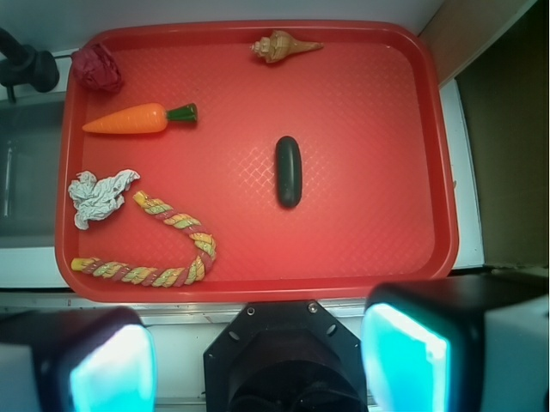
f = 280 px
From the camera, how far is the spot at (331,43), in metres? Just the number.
0.305
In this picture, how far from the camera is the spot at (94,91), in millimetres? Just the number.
297
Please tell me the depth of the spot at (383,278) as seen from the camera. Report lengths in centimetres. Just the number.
27.7
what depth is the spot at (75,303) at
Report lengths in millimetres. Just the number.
279
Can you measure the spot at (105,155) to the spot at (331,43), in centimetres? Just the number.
27.3
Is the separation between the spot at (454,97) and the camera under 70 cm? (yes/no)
Yes
